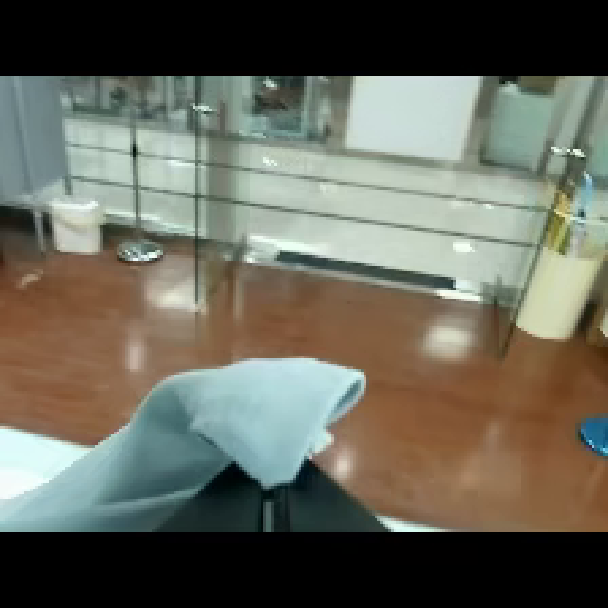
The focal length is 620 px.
1. Give the depth of pixel (386, 267) relative to the camera.
A: 2.5 feet
B: 4.0 feet
C: 6.3 feet
C
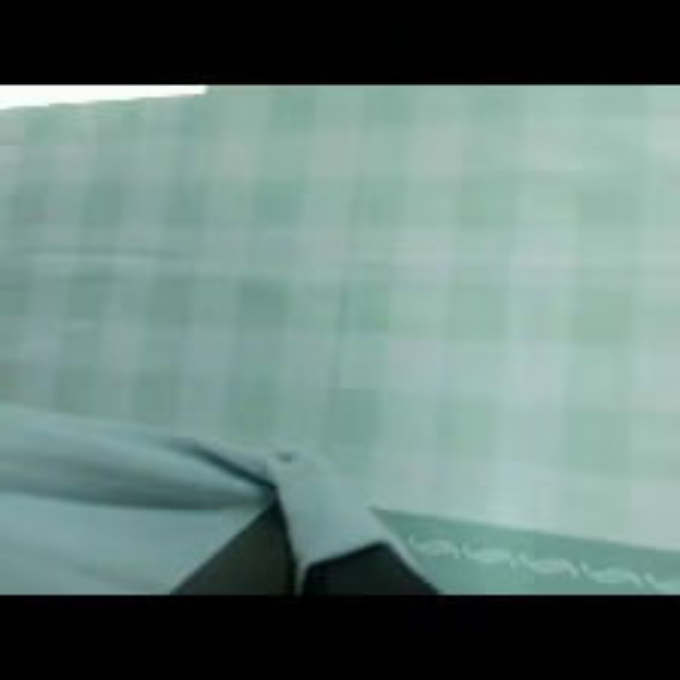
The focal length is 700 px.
2. Give the depth of pixel (371, 177) relative to the camera.
A: 0.4 feet
B: 0.9 feet
C: 1.7 feet
C
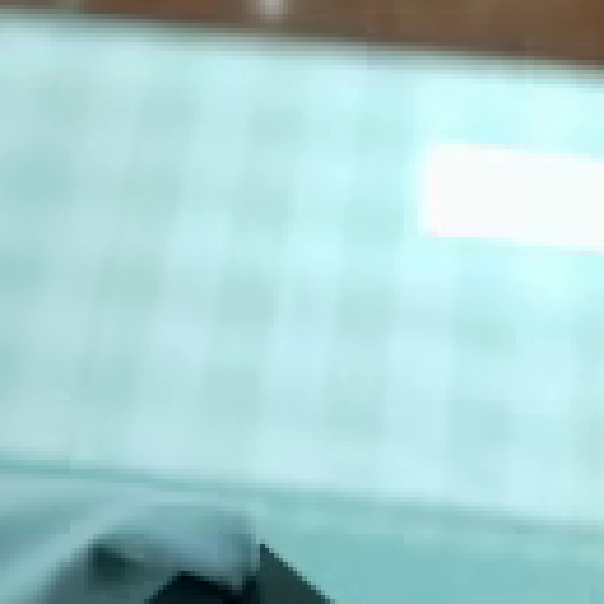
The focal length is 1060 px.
3. Give the depth of pixel (555, 188) relative to the camera.
A: 1.7 feet
B: 2.6 feet
B
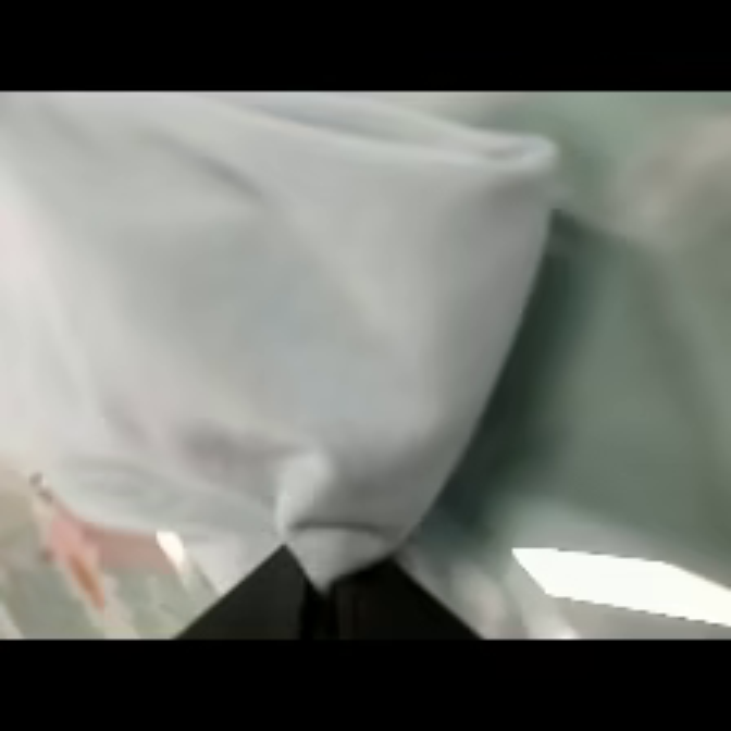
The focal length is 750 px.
4. Give the depth of pixel (677, 308) relative to the camera.
A: 0.4 feet
B: 0.2 feet
A
